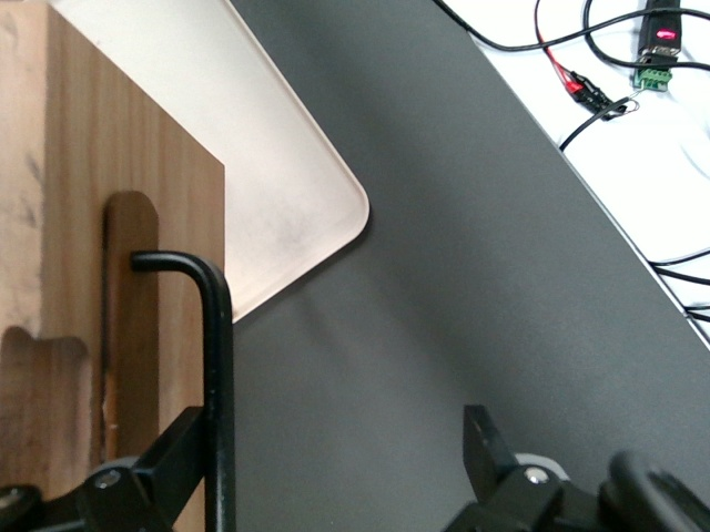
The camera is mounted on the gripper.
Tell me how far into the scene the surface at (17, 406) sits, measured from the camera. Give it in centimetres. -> It's 10.5cm away.
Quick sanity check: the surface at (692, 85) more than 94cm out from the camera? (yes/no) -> no
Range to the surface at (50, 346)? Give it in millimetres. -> About 114mm.
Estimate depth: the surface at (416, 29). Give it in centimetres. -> Somewhere near 40.6cm.
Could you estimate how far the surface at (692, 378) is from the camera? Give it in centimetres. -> It's about 38.1cm away.
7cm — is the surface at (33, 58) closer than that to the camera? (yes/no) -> no
